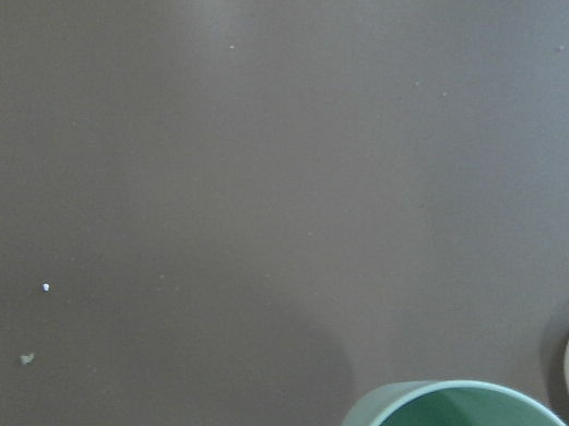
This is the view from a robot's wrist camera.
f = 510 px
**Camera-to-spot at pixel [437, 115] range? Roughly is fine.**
297mm

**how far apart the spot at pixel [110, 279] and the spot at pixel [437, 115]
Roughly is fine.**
203mm

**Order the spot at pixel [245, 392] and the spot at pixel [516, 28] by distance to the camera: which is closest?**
The spot at pixel [245, 392]

